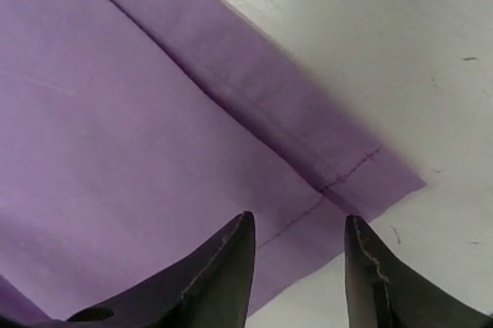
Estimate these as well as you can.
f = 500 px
(1) The purple fabric at <79, 164>, relative to the gripper: left side or right side?
Solution: Left.
(2) How much approach distance remains between the fingertips and the purple fabric at <79, 164> (metres)?
Solution: 0.026 m.
